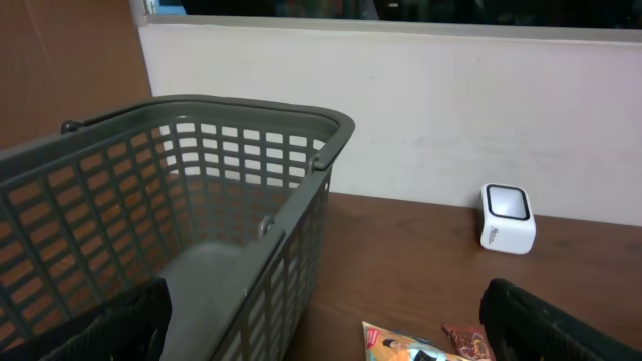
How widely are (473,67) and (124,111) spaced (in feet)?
1.936

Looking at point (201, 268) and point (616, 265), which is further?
point (616, 265)

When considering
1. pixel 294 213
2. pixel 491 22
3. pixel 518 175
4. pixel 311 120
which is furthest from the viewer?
pixel 518 175

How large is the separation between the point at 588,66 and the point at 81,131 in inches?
31.04

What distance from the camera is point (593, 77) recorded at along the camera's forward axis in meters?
0.587

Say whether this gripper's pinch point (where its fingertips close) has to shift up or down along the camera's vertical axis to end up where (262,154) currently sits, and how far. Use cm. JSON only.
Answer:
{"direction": "up", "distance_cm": 7.1}

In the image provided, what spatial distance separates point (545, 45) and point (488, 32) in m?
0.100

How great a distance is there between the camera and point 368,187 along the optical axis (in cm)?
78.3

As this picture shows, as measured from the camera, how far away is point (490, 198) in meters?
0.636

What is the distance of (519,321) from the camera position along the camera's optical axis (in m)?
0.076

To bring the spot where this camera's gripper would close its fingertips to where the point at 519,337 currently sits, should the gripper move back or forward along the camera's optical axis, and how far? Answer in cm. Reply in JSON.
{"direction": "back", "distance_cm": 1.8}

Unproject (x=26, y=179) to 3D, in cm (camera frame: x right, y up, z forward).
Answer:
(-27.8, 0.1, 30.1)

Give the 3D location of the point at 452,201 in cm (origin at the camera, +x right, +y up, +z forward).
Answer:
(30.1, -4.6, 75.7)

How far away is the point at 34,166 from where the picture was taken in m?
0.307

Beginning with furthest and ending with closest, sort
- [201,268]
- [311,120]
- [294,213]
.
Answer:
1. [201,268]
2. [311,120]
3. [294,213]

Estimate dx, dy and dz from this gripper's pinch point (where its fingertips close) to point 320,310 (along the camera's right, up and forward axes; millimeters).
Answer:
(-4, -162, 397)

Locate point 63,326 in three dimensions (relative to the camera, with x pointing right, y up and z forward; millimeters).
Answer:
(-53, -29, 65)

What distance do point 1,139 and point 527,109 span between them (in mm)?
877

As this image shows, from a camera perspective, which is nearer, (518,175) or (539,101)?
(539,101)

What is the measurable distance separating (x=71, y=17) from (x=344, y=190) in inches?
24.34

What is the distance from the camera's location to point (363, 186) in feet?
2.578

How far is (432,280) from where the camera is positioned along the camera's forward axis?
0.551 m

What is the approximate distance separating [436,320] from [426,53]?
474mm

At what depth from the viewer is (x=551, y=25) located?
61.8 centimetres

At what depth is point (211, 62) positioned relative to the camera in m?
0.712

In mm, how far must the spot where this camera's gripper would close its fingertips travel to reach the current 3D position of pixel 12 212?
347

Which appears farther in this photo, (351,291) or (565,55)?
(565,55)
